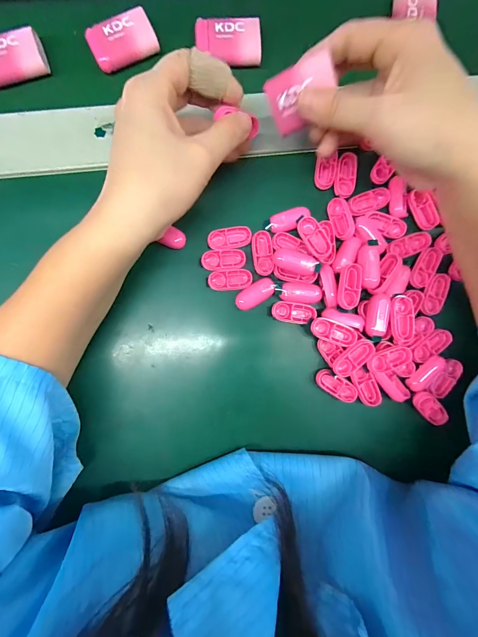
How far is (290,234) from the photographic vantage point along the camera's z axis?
0.241 meters

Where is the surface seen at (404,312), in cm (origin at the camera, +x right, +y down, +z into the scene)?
(12.7, -0.4, 23.5)

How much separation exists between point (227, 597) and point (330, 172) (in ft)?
0.937

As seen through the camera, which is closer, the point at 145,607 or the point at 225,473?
the point at 145,607

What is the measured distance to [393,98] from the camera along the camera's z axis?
17.0 centimetres

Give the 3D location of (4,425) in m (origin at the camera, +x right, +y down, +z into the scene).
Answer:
(-0.128, 0.058, 0.168)

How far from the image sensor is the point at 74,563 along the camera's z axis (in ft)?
0.547

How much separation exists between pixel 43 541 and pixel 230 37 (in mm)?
377

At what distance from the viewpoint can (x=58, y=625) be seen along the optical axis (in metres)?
0.141

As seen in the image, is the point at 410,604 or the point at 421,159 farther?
the point at 421,159

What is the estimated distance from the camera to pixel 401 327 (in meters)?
0.236

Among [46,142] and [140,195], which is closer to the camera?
[140,195]

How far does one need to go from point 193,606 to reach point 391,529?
0.125 metres

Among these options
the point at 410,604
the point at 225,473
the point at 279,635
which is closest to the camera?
the point at 410,604

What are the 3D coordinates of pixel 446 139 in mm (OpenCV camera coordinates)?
(113, -98, 168)

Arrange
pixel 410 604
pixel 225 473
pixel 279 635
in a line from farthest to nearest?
1. pixel 225 473
2. pixel 279 635
3. pixel 410 604

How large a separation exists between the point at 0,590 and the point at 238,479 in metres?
0.139

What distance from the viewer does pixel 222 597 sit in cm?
16.0

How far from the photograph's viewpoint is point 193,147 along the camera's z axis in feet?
0.569

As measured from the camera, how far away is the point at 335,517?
0.205m

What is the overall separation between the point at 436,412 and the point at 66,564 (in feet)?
0.879

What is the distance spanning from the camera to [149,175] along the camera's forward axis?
0.559 feet
